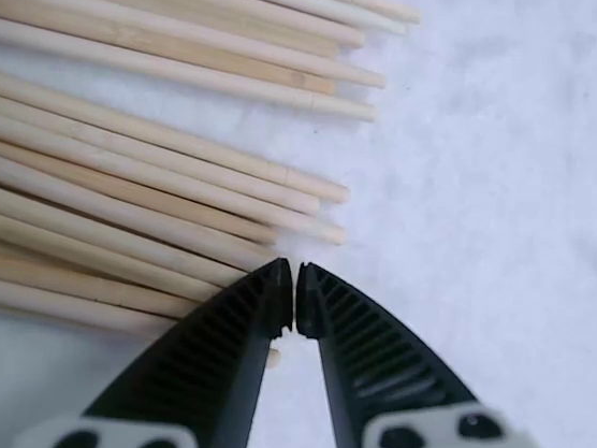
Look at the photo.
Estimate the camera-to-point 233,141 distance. It's roughly 16.1 cm from the lens.
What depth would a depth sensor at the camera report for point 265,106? The camera is 16.4 cm from point 265,106.
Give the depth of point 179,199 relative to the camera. That's 15.3 cm.
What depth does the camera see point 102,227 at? About 14.6 cm from the camera.
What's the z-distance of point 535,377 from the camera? I'd estimate 17.9 cm.
